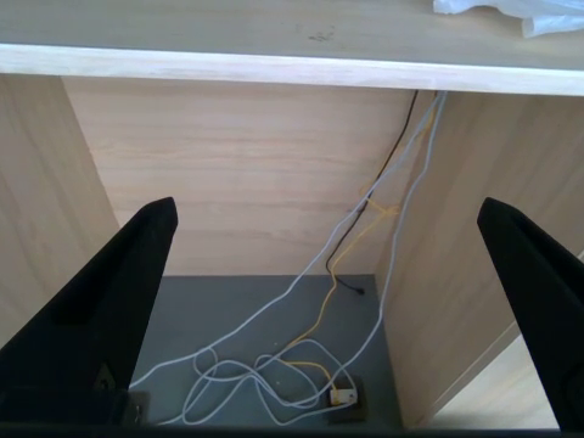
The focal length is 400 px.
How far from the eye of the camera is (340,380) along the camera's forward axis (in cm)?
106.7

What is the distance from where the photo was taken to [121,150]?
90.1cm

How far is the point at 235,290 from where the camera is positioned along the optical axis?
1.218 metres

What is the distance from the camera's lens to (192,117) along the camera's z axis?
847 mm

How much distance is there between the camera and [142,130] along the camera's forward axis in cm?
86.8

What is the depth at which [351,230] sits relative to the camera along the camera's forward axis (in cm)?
110.2

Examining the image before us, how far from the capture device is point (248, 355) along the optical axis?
1.099 metres

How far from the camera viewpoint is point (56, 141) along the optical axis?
0.766m

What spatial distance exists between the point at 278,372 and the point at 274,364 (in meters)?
0.024

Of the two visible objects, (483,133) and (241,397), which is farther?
(241,397)

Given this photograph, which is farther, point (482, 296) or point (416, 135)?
point (416, 135)

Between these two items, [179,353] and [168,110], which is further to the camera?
[179,353]

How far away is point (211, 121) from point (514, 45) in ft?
2.191

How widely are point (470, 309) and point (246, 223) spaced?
59.4 centimetres

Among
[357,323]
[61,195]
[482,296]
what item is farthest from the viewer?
[357,323]

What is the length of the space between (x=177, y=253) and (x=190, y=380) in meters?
0.348

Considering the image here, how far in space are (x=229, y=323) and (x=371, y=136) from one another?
64.8 cm

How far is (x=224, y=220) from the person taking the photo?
107.5cm

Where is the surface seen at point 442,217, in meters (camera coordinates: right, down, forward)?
(0.305, -0.003, 0.814)

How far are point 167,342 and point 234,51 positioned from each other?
1031 millimetres

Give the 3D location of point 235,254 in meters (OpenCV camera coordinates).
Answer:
(-0.161, 0.105, 1.177)

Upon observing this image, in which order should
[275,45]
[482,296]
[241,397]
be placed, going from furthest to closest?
[241,397] > [482,296] > [275,45]

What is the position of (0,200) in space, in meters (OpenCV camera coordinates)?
(-0.431, -0.028, 0.612)
